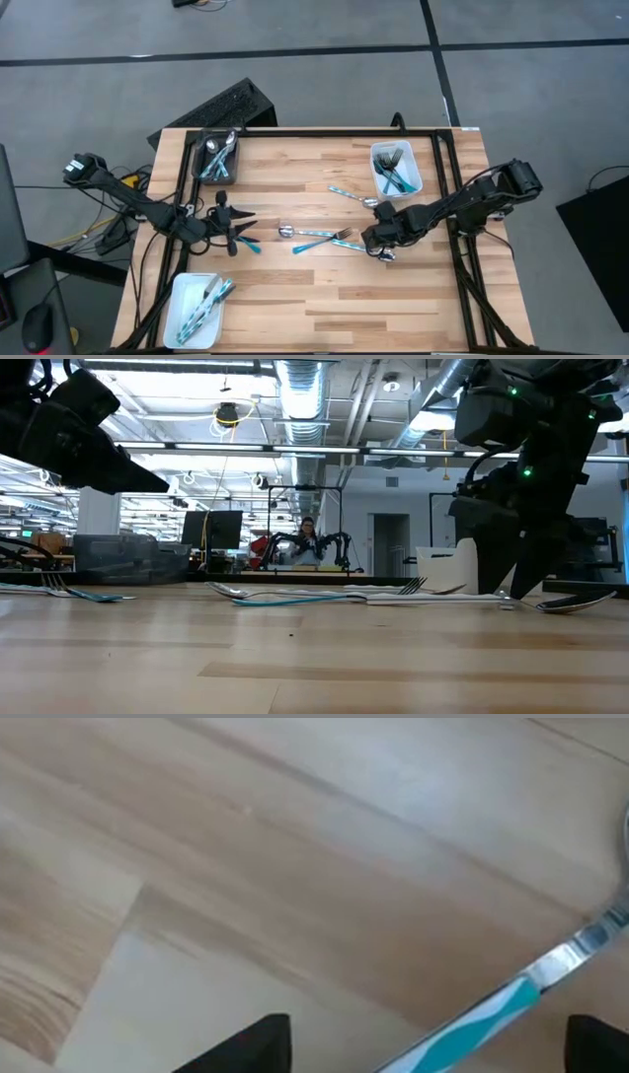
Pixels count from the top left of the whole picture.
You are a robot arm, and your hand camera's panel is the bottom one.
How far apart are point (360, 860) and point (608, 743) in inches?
2.07

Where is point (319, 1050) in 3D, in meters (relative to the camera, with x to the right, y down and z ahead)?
(0.001, 0.031, 0.112)

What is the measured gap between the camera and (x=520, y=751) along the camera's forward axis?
0.359 feet

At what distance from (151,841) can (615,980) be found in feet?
0.314

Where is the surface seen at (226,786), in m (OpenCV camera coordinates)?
(-0.017, -0.022, 0.120)

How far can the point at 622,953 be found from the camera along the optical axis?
10.3 centimetres

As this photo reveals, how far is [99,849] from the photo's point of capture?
4.90 inches

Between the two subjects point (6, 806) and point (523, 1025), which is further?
point (6, 806)

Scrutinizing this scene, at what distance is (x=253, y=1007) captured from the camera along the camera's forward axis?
0.379 feet

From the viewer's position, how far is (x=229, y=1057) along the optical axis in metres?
0.083

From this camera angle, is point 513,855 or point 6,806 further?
point 6,806

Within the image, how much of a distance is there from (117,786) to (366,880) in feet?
0.180

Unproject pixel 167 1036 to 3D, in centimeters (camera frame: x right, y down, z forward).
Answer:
(-2.9, 2.9, 11.9)

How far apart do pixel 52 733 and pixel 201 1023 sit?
68mm

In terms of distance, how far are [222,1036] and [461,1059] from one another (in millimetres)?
48

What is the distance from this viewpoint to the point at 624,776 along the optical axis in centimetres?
10.5

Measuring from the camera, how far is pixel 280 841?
0.385 feet

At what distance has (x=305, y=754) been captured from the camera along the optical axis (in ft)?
0.386

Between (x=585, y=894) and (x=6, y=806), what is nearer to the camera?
(x=585, y=894)

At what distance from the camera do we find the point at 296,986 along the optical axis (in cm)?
11.4

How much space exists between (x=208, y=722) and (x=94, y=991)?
0.196 feet
